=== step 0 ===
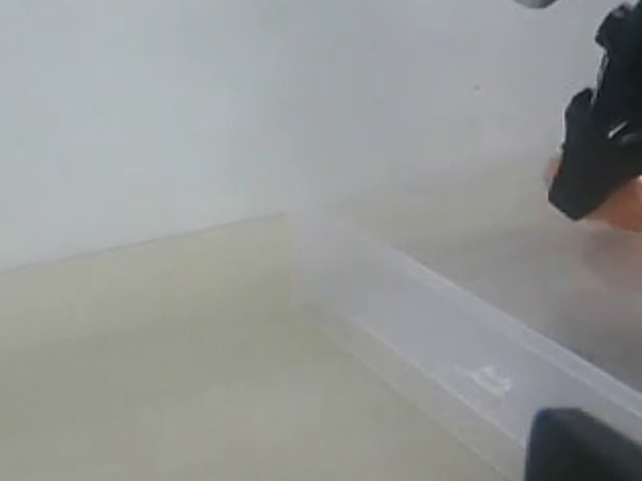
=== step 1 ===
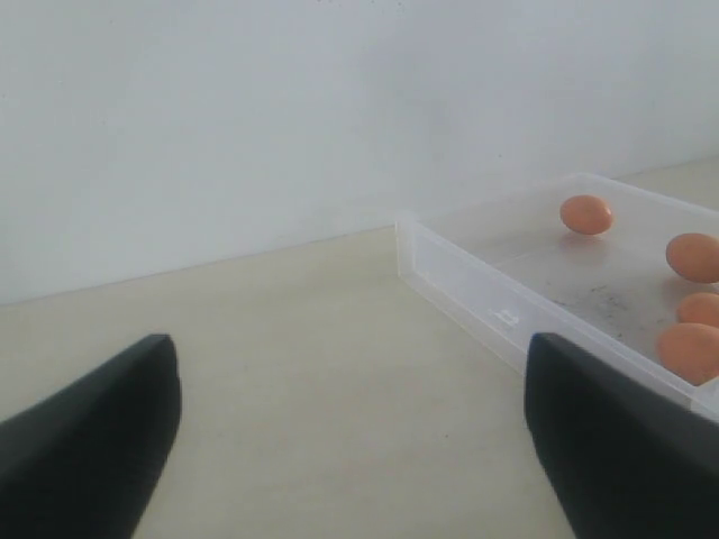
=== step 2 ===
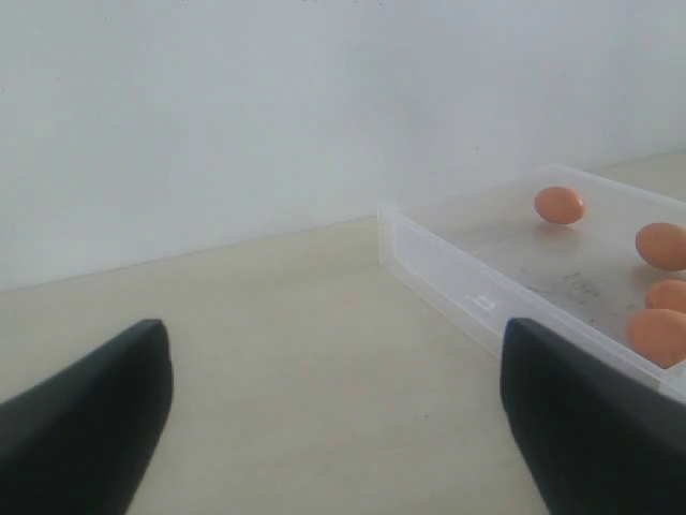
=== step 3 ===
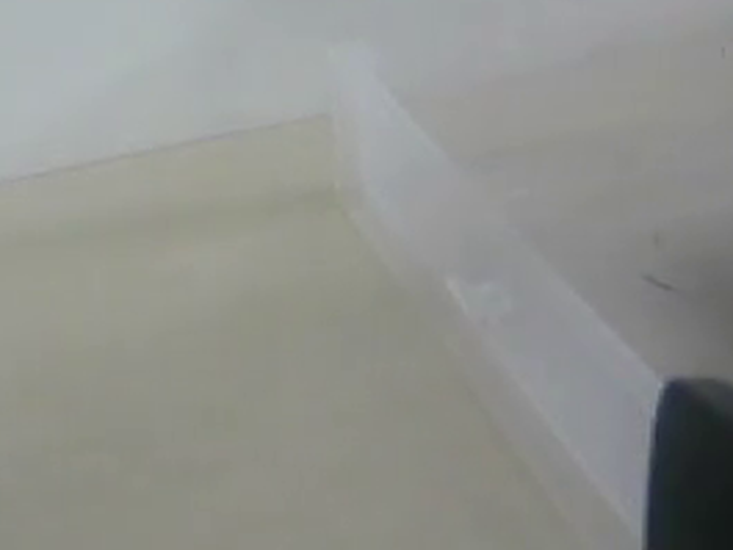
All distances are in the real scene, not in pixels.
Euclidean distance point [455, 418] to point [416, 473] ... 3 cm
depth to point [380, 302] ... 53 cm
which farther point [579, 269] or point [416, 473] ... Point [579, 269]
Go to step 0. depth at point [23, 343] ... 57 cm
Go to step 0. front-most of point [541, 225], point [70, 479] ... Point [70, 479]
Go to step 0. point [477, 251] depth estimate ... 63 cm
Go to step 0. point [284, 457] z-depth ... 46 cm
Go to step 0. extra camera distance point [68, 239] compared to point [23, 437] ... 17 cm
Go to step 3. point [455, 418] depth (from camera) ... 46 cm
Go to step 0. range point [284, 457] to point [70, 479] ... 10 cm
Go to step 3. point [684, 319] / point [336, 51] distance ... 22 cm
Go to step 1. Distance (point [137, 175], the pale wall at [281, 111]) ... 17 cm
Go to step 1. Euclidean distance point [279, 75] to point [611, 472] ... 56 cm
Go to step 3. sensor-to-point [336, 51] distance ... 64 cm
